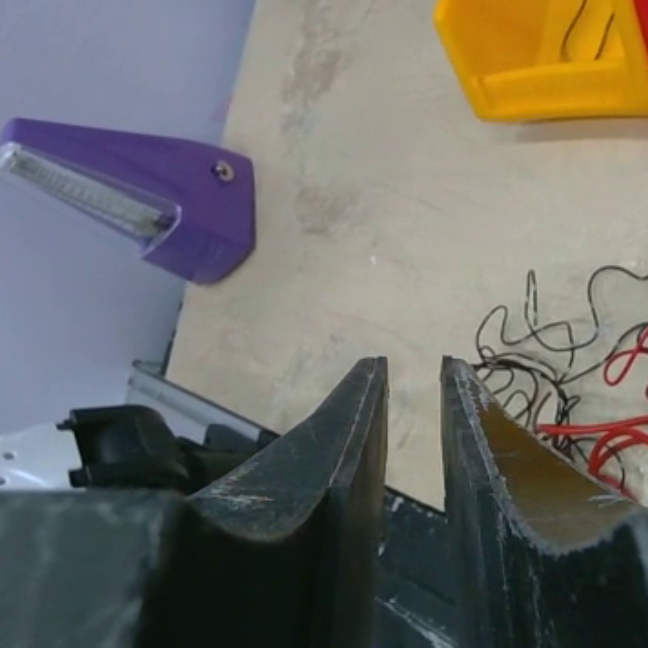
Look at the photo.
Question: Check the distance from my fingertips to the yellow bin seen at x=537, y=28. Use cm.
Answer: 33.7

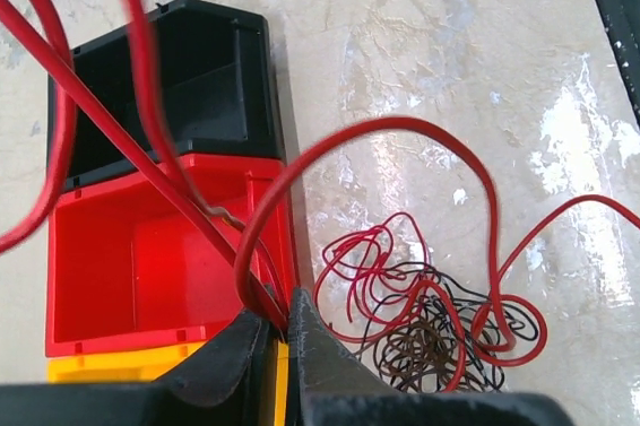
Question: Check the distance from my fingertips to the yellow bin seen at x=139, y=362. Use cm.
Answer: 17.8

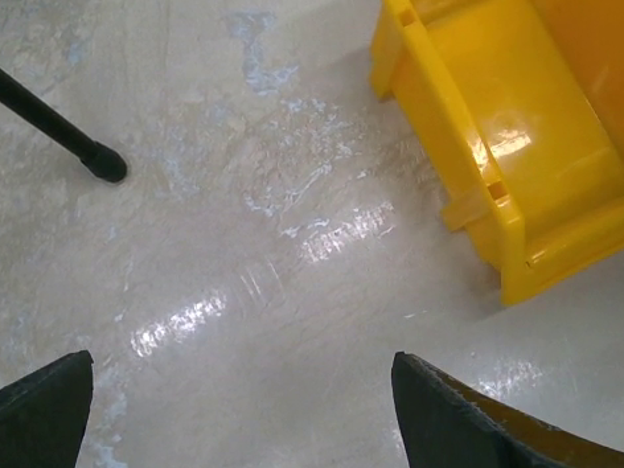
Question: Check the distance from my fingertips to the yellow bin seen at x=529, y=66. Use cm.
Answer: 26.9

